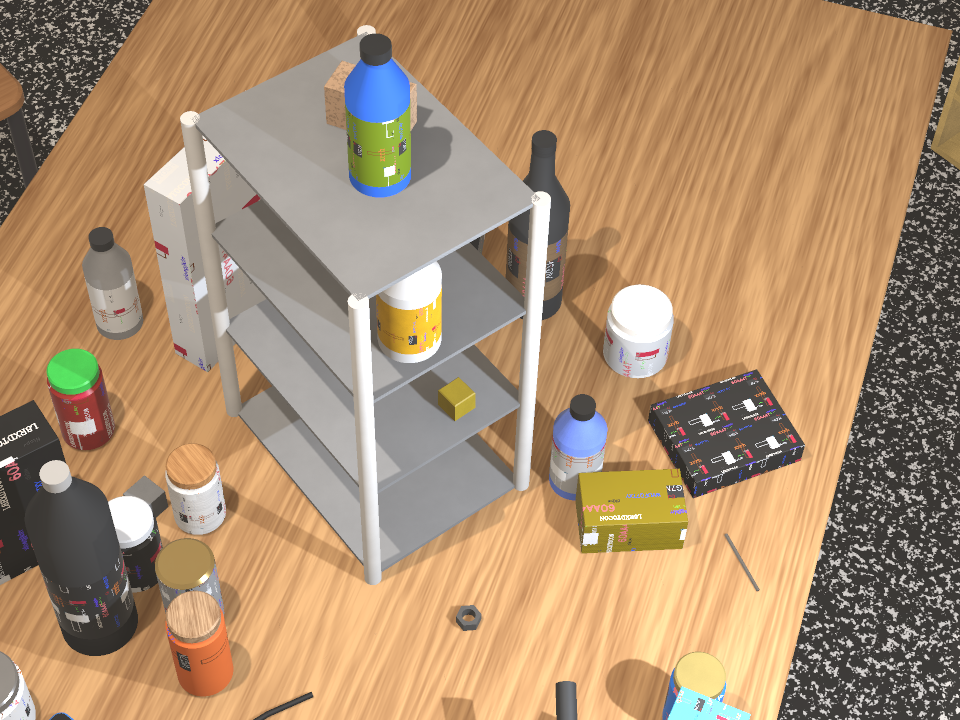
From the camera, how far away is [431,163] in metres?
1.808

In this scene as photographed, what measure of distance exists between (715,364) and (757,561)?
0.296m

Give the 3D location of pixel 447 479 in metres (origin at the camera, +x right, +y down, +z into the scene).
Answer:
(-0.040, 0.146, 2.187)

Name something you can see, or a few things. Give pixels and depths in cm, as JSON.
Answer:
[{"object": "nut", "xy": [468, 611], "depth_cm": 207.4}]

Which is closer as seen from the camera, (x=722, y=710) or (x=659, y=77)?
(x=722, y=710)

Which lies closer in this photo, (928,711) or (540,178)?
(540,178)

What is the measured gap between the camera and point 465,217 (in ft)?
5.790

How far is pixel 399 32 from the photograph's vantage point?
268.0cm

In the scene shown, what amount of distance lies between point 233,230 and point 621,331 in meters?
0.530

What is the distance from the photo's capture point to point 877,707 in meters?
2.788

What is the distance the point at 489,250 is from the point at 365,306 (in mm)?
744

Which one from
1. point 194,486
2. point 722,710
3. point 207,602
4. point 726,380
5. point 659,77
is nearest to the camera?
point 722,710

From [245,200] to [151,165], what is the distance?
0.396 metres

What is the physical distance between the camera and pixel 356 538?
2.133 m

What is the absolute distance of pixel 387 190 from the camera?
1772 mm

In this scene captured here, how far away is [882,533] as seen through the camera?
2.982m

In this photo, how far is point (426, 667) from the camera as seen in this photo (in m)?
2.038

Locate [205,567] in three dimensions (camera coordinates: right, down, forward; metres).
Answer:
(-0.303, 0.229, 1.971)
